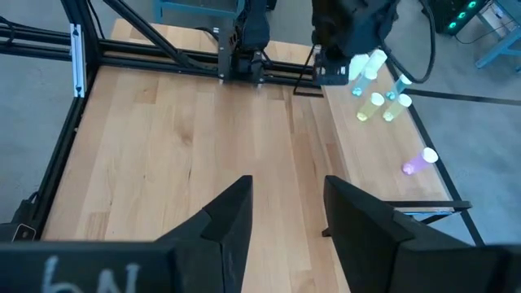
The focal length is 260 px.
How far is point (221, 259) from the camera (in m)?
0.061
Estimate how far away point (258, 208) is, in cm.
54.6
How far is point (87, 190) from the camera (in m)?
0.488
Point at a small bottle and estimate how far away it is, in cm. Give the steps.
Position in the image: (375, 102)
Endpoints: (358, 119), (380, 95)
Size in the image = sqrt((380 - 358)^2 + (119 - 95)^2) = 33 px
Real size: about 6.5 cm
Depth = focal length * real size / size in the image = 260 * 6.5 / 33 = 51.2 cm
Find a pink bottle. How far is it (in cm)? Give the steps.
Position in the image: (427, 158)
Endpoints: (405, 174), (434, 151)
Size in the image = sqrt((434 - 405)^2 + (174 - 151)^2) = 37 px
Real size: about 6.5 cm
Depth = focal length * real size / size in the image = 260 * 6.5 / 37 = 45.7 cm
